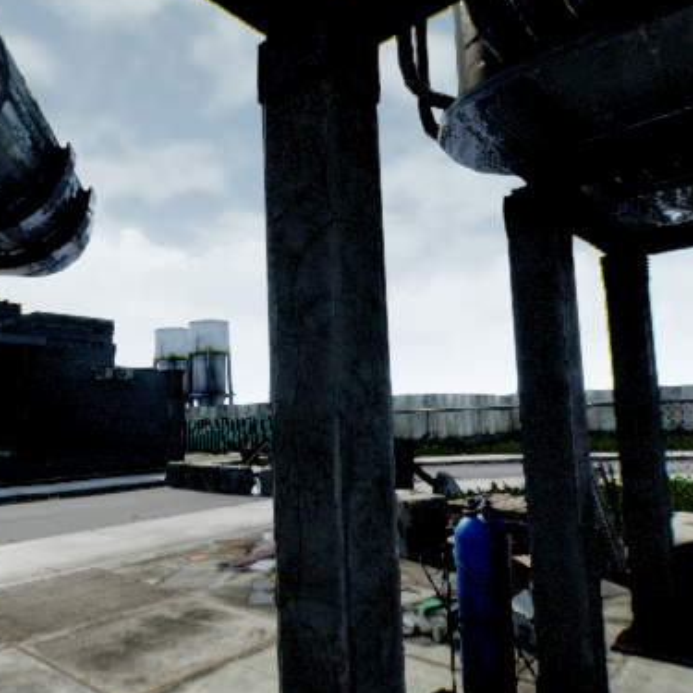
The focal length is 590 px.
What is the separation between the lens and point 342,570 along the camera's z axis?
6.00 ft

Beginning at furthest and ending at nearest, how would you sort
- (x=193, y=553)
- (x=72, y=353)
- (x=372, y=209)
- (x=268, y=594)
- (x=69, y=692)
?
1. (x=72, y=353)
2. (x=193, y=553)
3. (x=268, y=594)
4. (x=69, y=692)
5. (x=372, y=209)

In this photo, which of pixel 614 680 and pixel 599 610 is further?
pixel 614 680

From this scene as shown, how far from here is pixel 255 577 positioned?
772cm

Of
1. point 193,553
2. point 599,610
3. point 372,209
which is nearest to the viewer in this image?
point 372,209

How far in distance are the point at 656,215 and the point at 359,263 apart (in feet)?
14.9

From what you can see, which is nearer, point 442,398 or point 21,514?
point 21,514

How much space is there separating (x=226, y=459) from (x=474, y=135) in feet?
101

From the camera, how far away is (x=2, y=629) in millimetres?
5801

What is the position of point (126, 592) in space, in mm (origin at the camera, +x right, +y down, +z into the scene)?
(-2756, 3074, 7089)

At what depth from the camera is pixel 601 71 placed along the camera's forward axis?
10.4ft

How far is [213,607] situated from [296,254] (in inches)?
223

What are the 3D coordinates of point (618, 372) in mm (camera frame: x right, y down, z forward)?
(2407, 244, 5524)

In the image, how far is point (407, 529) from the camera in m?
8.60

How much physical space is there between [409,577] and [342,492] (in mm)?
6370

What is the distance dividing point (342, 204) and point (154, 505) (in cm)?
1593

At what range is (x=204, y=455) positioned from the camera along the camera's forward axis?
36841mm

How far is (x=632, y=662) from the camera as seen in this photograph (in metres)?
5.00

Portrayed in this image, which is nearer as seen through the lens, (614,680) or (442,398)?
(614,680)

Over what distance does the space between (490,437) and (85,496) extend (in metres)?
31.1

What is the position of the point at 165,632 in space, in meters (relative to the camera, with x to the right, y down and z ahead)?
(-1.82, 2.86, 5.69)

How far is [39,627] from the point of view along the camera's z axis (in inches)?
230

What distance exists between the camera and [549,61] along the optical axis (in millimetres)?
3081
